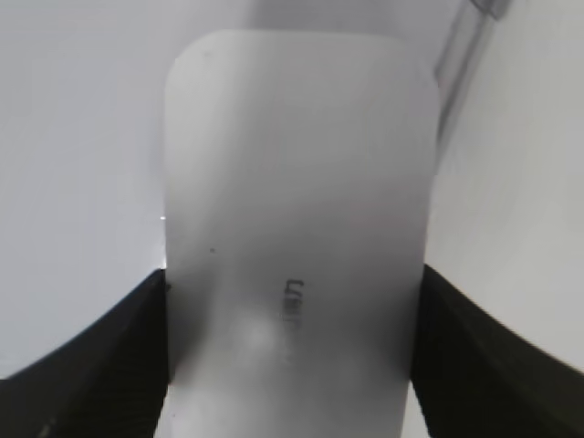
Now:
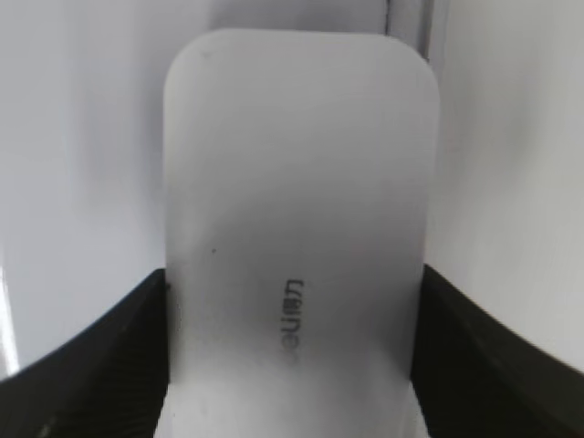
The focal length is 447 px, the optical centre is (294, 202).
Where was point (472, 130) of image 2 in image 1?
[437, 228]
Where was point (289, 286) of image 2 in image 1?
moved
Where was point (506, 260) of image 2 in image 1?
hidden
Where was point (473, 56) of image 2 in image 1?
[447, 178]
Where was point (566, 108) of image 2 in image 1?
[502, 227]
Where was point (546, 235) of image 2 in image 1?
hidden
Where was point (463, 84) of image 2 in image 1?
[437, 195]
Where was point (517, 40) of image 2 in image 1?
[478, 175]
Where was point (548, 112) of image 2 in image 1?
[490, 228]
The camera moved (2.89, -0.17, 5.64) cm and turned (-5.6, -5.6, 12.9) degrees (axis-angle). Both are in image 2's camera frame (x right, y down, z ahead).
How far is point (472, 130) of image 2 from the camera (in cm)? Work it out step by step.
In image 1: (437, 228)
Lens distortion: small
With the camera's turn undone = (437, 228) rotated by (5.6, 5.6, -12.9) degrees = (484, 146)
Disparity in y = 146 − 130 = 16 px
Pixels from centre = 146 − 202 = -56 px
Depth = (focal length × move down − pixels from centre × move ahead) ÷ disparity = (447 × (-0.17) − (-56) × 5.64) ÷ 16 = (-75.99 − (-315.84)) ÷ 16 = 239.85 ÷ 16 = 15.0 cm
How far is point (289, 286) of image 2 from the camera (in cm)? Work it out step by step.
In image 1: it moved, so can't triangulate
Depth by eye ≈ 10.2 cm
